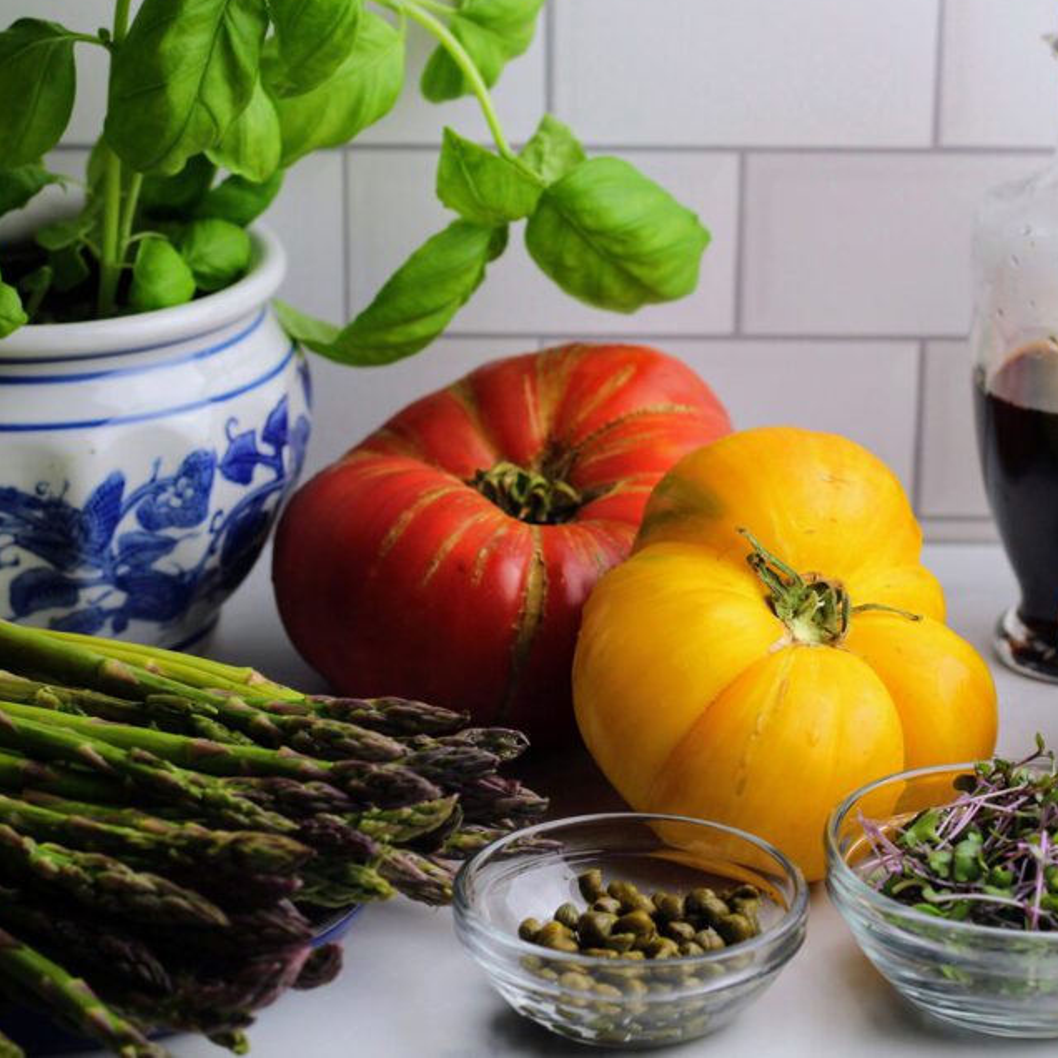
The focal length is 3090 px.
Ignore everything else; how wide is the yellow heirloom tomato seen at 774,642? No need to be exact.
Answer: 4 inches
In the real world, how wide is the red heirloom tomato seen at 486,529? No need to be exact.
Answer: 5 inches
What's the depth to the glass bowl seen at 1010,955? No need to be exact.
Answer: 26 inches
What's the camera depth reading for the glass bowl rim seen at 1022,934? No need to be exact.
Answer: 26 inches
